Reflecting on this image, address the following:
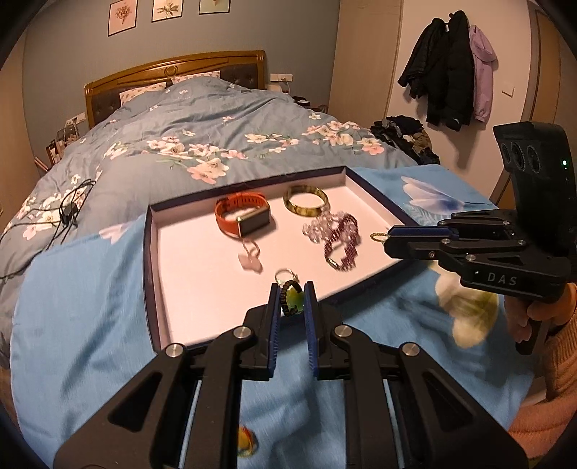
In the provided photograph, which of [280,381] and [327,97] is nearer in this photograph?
[280,381]

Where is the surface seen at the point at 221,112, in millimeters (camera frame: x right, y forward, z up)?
(-358, 988, 620)

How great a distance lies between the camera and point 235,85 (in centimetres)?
158.0

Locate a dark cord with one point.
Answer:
[293,299]

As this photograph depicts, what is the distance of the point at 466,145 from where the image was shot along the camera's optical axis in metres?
1.108

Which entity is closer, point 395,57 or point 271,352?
point 271,352

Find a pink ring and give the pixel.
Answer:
(252, 251)

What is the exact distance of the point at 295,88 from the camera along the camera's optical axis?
2.102 m

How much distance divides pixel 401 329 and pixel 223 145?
30.48 inches

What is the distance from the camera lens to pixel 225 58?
60.40 inches

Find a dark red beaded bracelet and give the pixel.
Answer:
[341,240]

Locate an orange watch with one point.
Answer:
(242, 213)

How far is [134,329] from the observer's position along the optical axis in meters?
0.146

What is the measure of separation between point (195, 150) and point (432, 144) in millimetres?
1671

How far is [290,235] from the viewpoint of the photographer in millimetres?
254

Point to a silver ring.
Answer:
(286, 276)

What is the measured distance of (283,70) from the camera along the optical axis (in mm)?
1894

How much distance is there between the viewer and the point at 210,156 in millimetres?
609

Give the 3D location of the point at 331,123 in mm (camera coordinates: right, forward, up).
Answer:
(185, 899, 487)

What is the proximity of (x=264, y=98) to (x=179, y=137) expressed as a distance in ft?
2.529

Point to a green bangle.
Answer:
[305, 200]

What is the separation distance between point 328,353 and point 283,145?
2.473 ft

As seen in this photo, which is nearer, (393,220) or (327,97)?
(393,220)
